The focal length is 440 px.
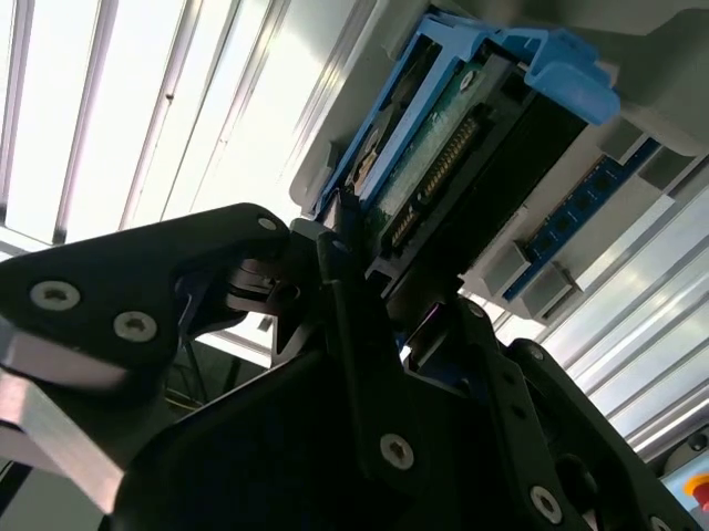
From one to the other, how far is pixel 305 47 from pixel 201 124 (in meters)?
0.079

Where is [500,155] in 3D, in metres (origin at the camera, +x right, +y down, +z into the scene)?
(0.034, -0.025, 0.102)

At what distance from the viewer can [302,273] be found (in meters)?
0.113

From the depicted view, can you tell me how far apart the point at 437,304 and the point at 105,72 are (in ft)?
0.795

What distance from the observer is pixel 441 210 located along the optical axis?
0.110 meters

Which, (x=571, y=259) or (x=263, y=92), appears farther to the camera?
(x=571, y=259)

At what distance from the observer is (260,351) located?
0.365 m

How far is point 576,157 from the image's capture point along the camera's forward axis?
264mm

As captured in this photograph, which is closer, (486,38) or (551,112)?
(551,112)

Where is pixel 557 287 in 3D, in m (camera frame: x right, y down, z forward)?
(0.140, 0.016, 0.299)

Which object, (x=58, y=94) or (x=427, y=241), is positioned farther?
(x=58, y=94)

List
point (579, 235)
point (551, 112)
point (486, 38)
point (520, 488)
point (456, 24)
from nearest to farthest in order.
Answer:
point (520, 488)
point (551, 112)
point (486, 38)
point (456, 24)
point (579, 235)

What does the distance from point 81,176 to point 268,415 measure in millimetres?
285

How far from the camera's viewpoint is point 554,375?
11.0 cm

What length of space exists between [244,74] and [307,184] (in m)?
0.072

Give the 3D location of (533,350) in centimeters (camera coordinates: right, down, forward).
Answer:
(4.9, 2.3, 11.8)

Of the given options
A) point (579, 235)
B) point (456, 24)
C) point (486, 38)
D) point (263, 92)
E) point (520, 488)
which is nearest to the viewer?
point (520, 488)

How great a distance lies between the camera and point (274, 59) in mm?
247

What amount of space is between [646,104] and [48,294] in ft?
0.476

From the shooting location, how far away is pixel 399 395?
75 millimetres

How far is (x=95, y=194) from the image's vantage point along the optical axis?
0.961 feet

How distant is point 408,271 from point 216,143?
0.200m

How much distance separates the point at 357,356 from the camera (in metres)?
0.079
